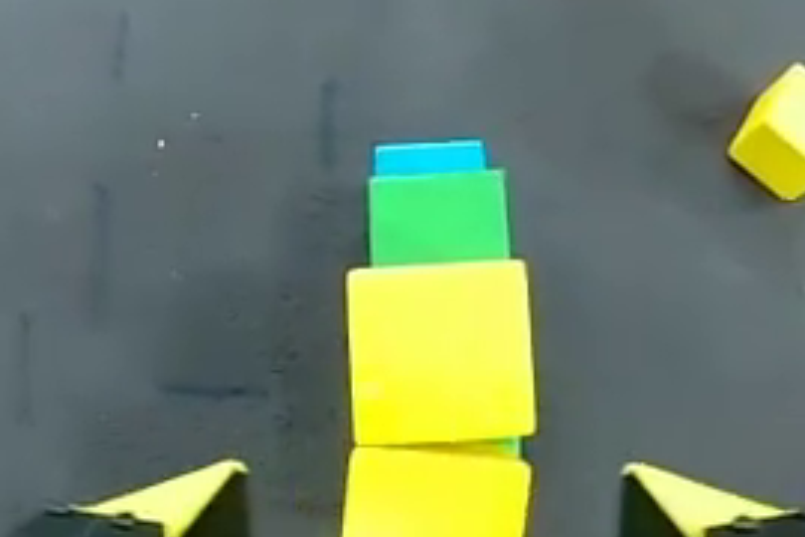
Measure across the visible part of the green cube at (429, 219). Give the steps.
Real span: about 3.0 cm
Opposite edges: (371, 223), (505, 214)
Span in the image = sqrt((505 - 371)^2 + (223 - 214)^2) = 134 px
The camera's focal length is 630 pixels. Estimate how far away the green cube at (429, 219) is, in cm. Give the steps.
Depth = focal length * real span / span in the image = 630 * 3.0 / 134 = 14.1 cm
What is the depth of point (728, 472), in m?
0.182
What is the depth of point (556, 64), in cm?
21.3
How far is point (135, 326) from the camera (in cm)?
19.5
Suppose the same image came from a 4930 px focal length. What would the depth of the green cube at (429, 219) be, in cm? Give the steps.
Depth = focal length * real span / span in the image = 4930 * 3.0 / 134 = 110.4 cm
